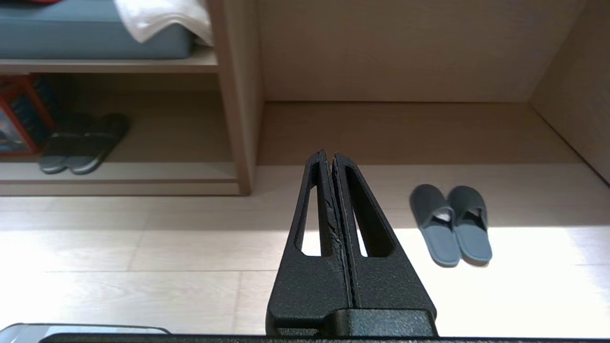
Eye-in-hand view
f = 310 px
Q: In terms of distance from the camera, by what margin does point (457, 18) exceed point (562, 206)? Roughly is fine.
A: 16 cm.
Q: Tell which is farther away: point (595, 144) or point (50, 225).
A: Point (595, 144).
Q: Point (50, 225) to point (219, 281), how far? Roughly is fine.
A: 54 cm or so.
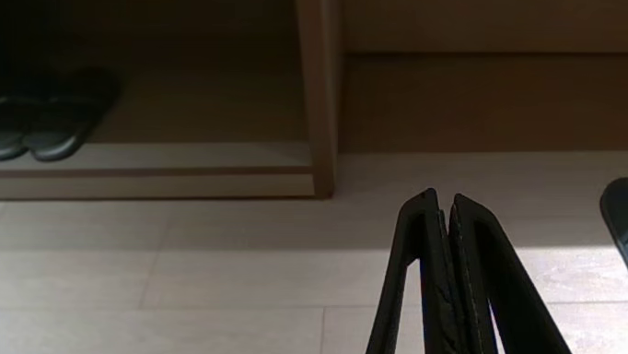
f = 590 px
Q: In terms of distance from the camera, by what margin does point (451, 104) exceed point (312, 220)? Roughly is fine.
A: 24 cm.
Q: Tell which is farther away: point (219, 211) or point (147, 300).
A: Point (219, 211).
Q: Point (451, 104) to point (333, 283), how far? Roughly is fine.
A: 56 cm or so.
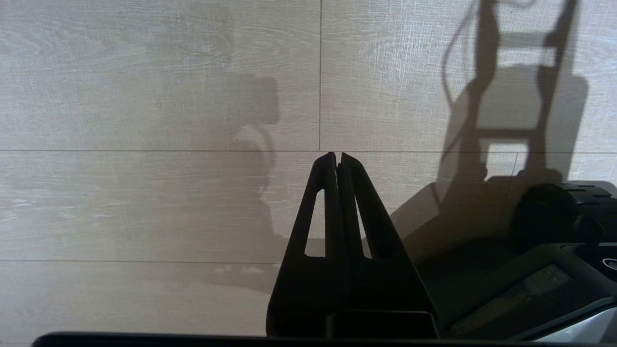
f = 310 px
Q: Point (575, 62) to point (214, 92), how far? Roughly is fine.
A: 46 cm or so.
